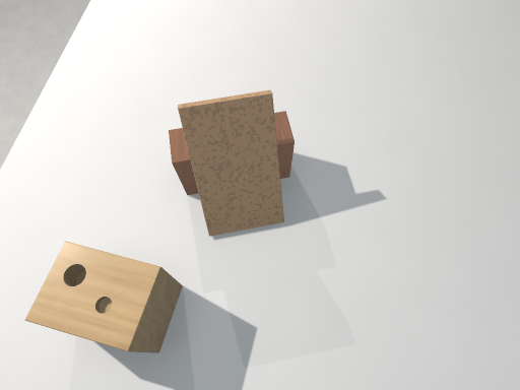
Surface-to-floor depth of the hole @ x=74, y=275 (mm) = 20
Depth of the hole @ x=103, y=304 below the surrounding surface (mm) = 6
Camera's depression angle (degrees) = 65
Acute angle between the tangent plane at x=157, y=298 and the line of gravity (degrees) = 0
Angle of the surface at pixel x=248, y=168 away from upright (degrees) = 33
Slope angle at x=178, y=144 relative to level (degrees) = 0
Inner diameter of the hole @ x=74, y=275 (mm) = 17
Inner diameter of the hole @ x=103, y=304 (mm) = 12
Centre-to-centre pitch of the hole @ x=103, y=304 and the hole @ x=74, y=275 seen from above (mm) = 33
